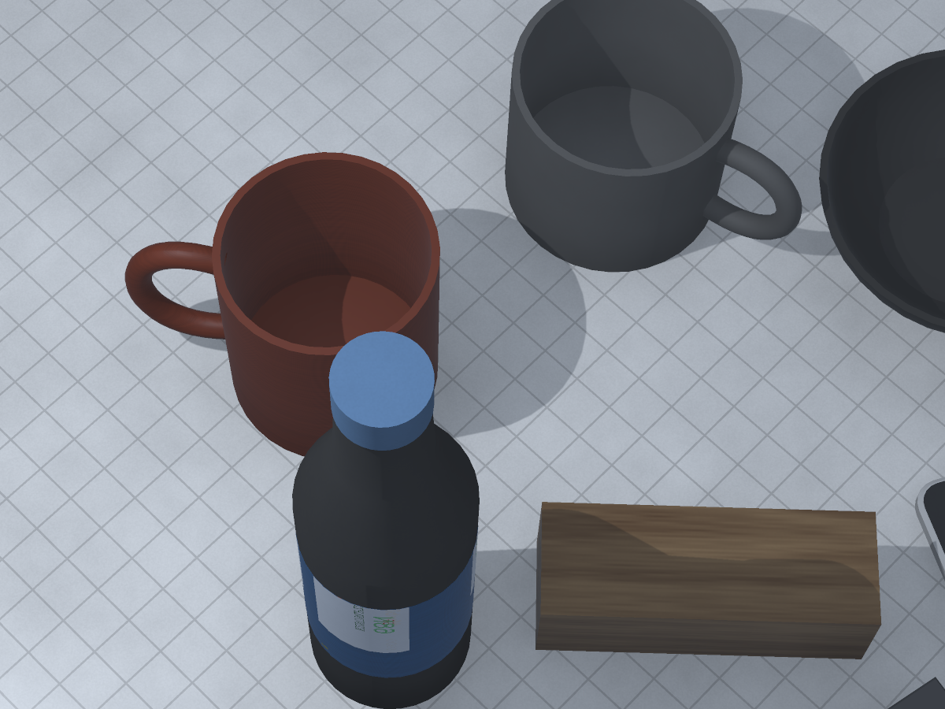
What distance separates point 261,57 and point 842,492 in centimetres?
30.1

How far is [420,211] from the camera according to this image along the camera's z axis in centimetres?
83.9

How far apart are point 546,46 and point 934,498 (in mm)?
231

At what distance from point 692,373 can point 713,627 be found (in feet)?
0.393

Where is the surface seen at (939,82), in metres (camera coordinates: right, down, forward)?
(0.189, -0.110, 0.946)

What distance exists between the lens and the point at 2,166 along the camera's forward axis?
0.952 metres

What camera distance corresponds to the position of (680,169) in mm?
870

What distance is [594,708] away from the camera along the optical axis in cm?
86.2

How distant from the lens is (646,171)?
0.867m

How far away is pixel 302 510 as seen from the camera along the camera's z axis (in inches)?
29.03

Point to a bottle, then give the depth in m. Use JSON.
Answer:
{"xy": [387, 530], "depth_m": 0.716}

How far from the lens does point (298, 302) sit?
36.40 inches

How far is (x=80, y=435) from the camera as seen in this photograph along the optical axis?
35.57 inches

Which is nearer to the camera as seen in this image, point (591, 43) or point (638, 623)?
point (638, 623)

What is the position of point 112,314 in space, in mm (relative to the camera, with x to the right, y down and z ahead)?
(-143, -16, 925)

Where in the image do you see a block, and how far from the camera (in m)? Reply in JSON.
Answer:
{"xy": [706, 580], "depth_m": 0.840}

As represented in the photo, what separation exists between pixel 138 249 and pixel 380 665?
22.1cm

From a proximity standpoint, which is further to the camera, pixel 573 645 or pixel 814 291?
pixel 814 291
